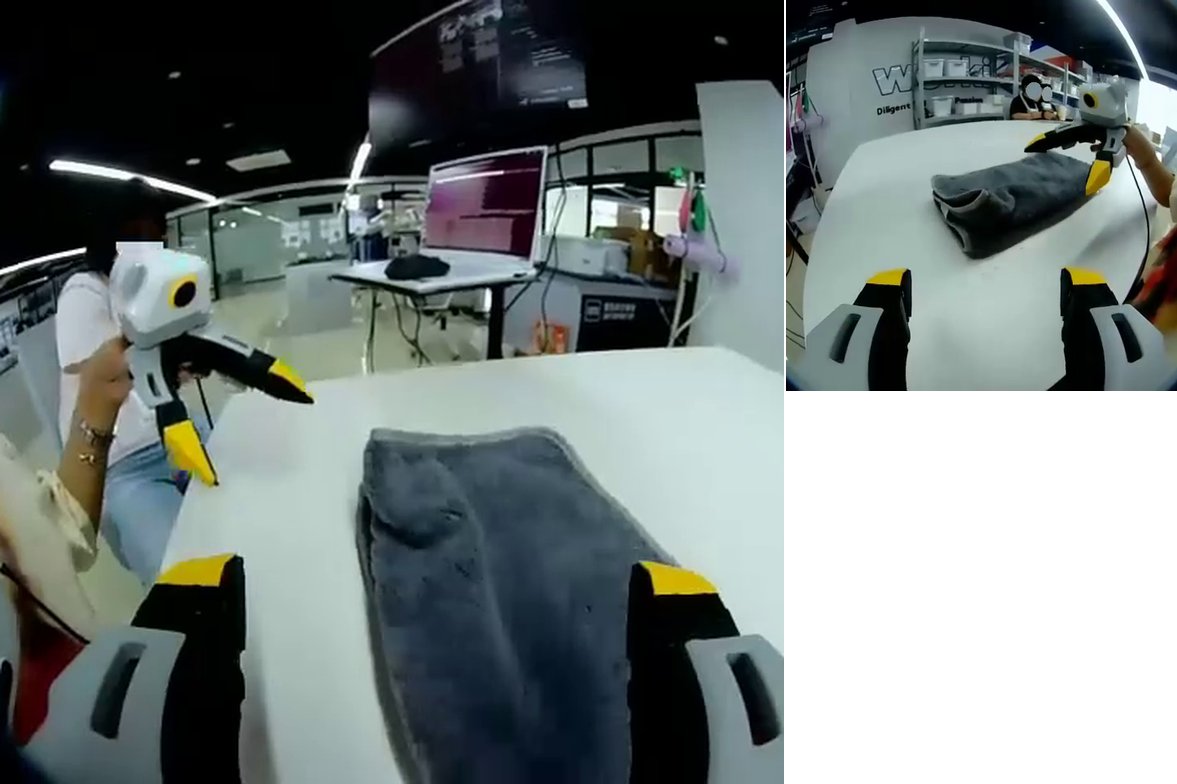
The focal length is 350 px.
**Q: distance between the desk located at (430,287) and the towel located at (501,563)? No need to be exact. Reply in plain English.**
Straight line: 383 millimeters.

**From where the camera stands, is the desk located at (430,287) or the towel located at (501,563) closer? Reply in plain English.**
The towel is closer.

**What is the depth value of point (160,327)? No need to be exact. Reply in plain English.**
Looks like 221 millimeters.

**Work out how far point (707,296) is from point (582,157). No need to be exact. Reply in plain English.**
Roughly 2958 millimeters in a straight line.

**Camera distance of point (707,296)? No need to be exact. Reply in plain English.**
The camera is 1582 millimeters from point (707,296).

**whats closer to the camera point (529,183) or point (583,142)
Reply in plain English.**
I'd say point (529,183).

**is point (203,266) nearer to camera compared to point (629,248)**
Yes.

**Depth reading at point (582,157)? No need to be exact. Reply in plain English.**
Somewhere near 3252 millimeters.

